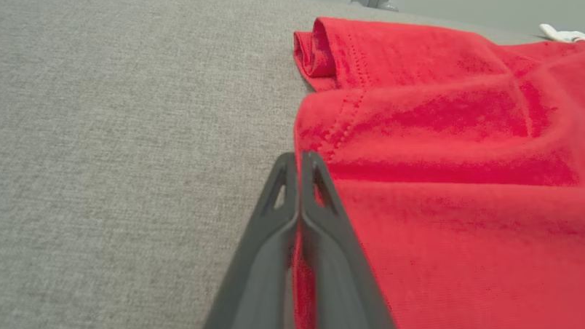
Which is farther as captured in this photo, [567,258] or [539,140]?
[539,140]

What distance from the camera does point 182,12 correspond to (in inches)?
9.37

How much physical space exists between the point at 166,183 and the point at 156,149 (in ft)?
0.064

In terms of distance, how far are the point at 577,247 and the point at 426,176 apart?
0.209 ft

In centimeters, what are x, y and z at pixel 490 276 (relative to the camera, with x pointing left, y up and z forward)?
(-7.1, -4.0, 12.8)

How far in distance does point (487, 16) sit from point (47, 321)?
0.756 metres

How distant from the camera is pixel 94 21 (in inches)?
8.44

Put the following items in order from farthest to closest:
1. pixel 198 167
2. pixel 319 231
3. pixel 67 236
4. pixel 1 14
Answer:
1. pixel 1 14
2. pixel 198 167
3. pixel 67 236
4. pixel 319 231

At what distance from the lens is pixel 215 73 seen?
192mm

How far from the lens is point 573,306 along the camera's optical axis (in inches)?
4.89

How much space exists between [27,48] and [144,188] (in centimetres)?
12.3

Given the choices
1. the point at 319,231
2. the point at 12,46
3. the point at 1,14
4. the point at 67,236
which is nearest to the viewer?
the point at 319,231

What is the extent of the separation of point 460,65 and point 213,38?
0.143 m

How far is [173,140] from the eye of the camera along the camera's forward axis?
15.7 cm

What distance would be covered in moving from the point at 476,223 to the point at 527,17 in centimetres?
68.8

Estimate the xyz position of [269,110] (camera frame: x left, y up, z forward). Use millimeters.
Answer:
(11, 28, 178)

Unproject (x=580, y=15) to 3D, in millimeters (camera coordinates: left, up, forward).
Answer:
(-541, 279, 634)

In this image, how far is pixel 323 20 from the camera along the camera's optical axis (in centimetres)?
19.1

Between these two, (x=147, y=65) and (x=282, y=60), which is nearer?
(x=147, y=65)

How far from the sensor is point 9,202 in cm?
12.8

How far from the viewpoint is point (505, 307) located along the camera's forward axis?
0.123 meters

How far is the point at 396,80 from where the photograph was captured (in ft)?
0.578
